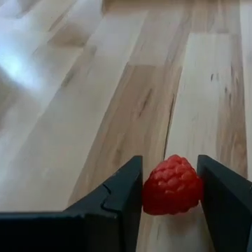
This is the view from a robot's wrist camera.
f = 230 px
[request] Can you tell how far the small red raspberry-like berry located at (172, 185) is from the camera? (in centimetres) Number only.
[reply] 8.9
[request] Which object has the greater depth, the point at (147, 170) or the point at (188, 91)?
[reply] point at (188, 91)
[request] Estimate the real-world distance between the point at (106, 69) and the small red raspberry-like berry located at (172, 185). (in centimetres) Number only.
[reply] 12.0
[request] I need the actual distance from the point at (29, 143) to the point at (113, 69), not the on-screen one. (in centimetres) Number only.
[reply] 8.1
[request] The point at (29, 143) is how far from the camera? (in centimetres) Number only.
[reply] 14.8
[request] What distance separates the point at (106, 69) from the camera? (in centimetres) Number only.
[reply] 18.1
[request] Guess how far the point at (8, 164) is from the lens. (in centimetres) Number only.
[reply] 14.1
